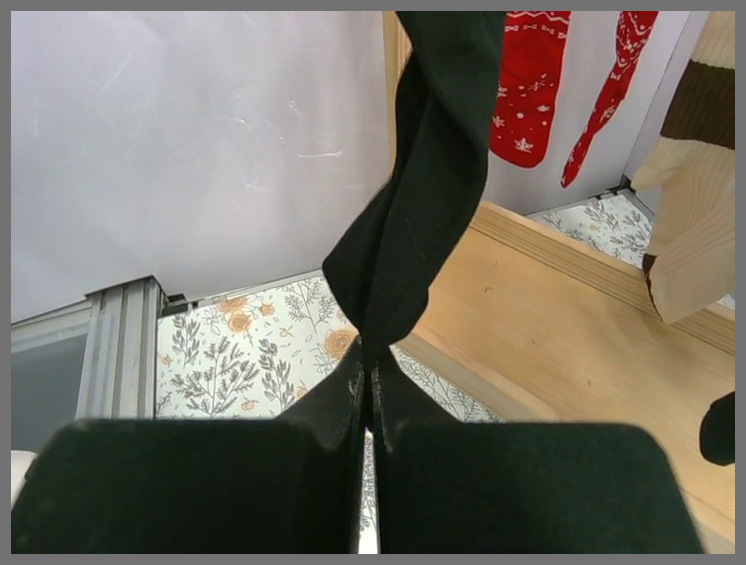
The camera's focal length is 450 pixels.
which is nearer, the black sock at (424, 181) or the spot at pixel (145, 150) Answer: black sock at (424, 181)
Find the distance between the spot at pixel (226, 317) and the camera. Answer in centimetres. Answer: 58.5
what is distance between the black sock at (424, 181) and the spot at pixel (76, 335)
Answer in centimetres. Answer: 63.2
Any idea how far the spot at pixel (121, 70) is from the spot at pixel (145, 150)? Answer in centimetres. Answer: 8.8
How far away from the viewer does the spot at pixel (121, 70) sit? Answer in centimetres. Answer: 42.9
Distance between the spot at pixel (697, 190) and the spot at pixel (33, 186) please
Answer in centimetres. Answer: 68.6
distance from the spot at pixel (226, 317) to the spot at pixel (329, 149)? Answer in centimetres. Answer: 25.4
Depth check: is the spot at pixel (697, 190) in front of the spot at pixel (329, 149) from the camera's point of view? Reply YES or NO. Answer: YES
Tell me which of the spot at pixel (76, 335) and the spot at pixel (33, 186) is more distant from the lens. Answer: spot at pixel (76, 335)
